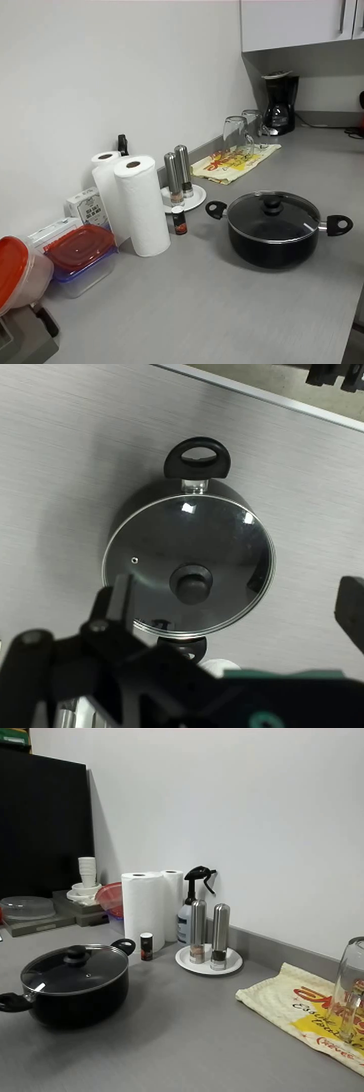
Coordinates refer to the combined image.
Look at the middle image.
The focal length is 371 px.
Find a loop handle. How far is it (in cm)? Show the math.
Location: (179, 469)
Edges: (166, 458), (230, 458)
Size in the image = 230 − 166 = 64 px
Real size ≈ 8.1 cm
Depth = focal length × real size ÷ size in the image = 371 × 8.1 ÷ 64 = 47.0 cm
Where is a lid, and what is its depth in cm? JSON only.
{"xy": [189, 549], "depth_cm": 52.0}
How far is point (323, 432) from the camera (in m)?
0.553
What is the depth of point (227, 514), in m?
0.495
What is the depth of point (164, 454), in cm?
56.0
